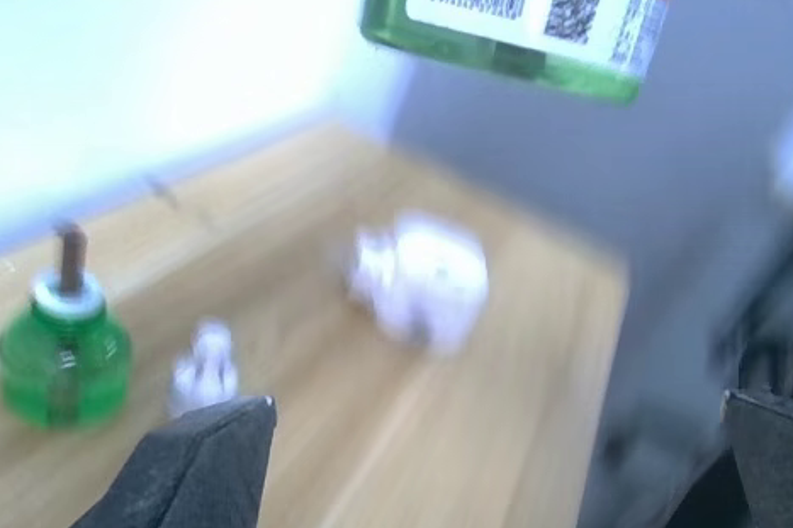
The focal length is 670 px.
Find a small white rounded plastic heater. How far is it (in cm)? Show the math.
Location: (420, 280)
Endpoints: (354, 257), (486, 301)
Apparent size = √((486 - 354)² + (301 - 257)²) = 139 px
Real size ≈ 8.0 cm
Distance = focal length × real size / apparent size = 670 × 8.0 / 139 = 38.6 cm
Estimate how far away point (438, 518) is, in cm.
29.3
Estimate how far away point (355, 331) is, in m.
0.369
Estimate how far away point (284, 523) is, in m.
0.258
